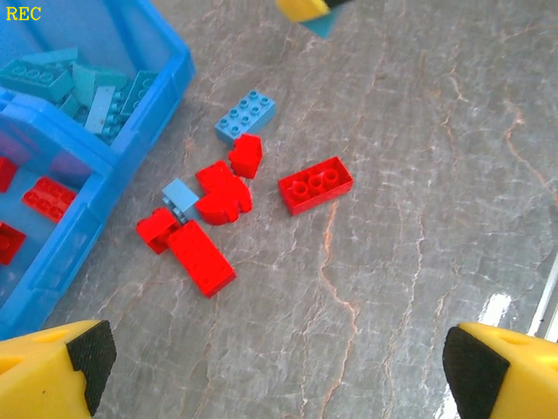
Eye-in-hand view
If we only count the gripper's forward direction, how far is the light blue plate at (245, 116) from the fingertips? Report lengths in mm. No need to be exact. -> 294 mm.
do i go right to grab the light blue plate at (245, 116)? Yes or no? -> No.
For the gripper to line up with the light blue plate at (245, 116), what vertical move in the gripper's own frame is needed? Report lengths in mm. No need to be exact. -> 4 mm up.
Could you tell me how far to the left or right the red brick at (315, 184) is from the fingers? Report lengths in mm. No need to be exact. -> 34 mm to the right.
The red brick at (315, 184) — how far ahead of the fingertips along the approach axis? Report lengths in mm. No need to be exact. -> 234 mm.
